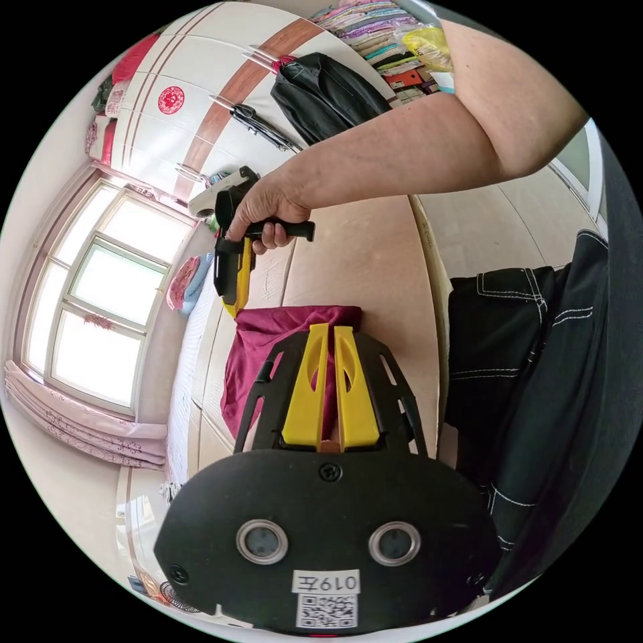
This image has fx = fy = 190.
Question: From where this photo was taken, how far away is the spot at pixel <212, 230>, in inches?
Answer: Roughly 144.8 in.

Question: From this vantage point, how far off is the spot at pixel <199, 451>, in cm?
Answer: 86.3 cm from the camera.

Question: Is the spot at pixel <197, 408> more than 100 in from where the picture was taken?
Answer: nope

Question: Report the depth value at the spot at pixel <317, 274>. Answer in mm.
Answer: The depth is 485 mm.

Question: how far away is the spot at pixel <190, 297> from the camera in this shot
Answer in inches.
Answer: The spot at pixel <190, 297> sits about 101.3 in away.

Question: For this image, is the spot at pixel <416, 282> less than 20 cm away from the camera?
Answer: nope

